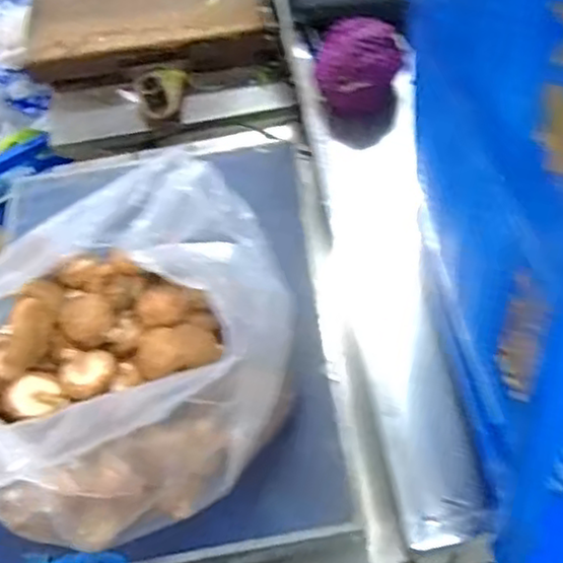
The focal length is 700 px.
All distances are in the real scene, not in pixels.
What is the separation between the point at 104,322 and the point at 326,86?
38.1cm

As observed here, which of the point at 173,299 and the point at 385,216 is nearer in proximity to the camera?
the point at 173,299

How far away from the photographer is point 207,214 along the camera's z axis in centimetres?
68.0

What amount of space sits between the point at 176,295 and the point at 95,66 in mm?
724

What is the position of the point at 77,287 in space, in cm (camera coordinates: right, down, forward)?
(-23.7, 0.5, 84.9)

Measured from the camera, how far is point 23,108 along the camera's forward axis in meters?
1.766

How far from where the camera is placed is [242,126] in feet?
4.485

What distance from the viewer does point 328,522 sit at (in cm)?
86.1

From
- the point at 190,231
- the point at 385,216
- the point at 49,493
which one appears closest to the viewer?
the point at 190,231

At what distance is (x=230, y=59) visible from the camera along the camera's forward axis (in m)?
1.333

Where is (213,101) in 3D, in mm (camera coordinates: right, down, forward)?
(-129, -346, 1341)

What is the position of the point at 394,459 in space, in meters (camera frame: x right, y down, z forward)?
(0.160, 0.248, 1.007)

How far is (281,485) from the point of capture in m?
0.860

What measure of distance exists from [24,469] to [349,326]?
0.518 metres

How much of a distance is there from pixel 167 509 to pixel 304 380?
213 mm

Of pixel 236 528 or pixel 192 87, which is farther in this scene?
pixel 192 87

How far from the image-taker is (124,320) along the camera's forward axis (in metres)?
0.802

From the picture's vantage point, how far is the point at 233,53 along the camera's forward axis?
132.9 centimetres

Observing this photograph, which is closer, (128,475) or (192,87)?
(128,475)

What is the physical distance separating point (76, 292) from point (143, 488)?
0.240 metres

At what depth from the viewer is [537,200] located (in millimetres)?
734

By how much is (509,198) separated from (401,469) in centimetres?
43.7

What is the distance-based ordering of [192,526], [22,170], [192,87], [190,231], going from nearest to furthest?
[190,231] < [192,526] < [192,87] < [22,170]
